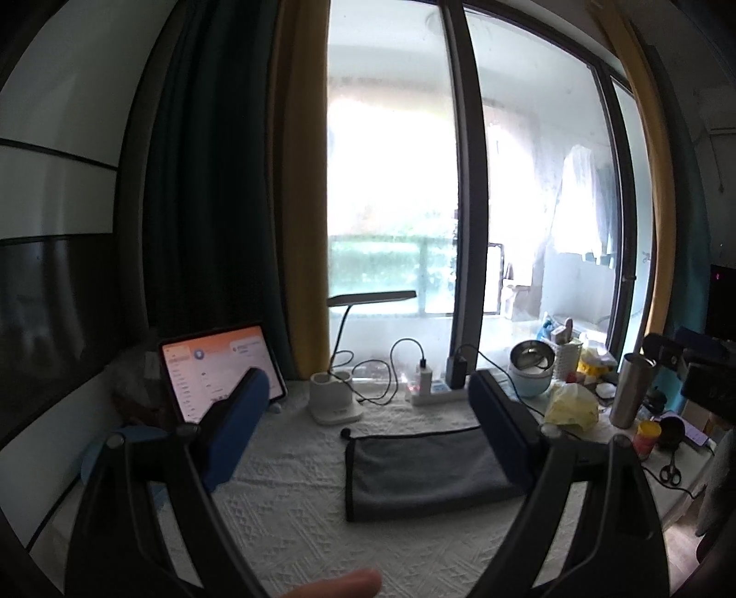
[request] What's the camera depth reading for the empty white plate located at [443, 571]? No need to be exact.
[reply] I'd need a view that shows the empty white plate, and this one doesn't.
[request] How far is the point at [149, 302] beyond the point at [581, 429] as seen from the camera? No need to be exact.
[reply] By about 10 cm.
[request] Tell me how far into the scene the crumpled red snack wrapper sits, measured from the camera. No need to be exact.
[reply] I can't see the crumpled red snack wrapper here.
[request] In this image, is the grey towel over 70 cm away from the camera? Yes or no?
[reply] no
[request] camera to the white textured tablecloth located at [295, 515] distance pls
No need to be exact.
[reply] Around 29 cm.
